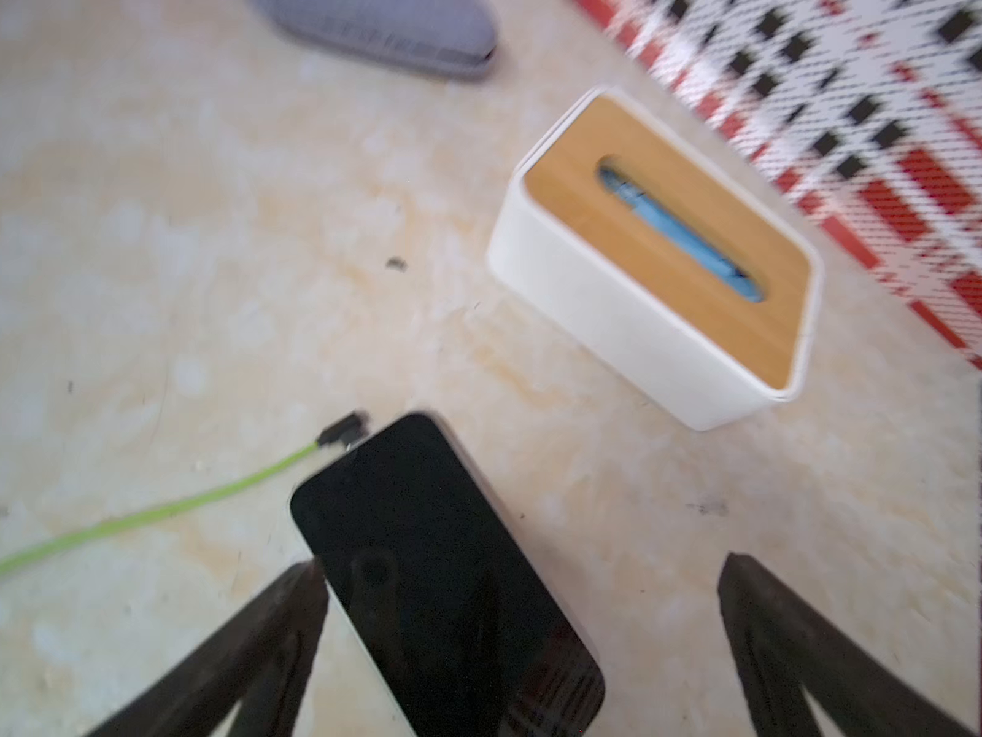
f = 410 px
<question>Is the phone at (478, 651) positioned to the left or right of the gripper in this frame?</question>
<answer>The phone at (478, 651)? left.</answer>
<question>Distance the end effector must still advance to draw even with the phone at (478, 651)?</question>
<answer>I'd say 4.2 centimeters.</answer>
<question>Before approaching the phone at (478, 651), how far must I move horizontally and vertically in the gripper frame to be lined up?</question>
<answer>Go 1.8 centimeters to the left and 9.1 centimeters down.</answer>
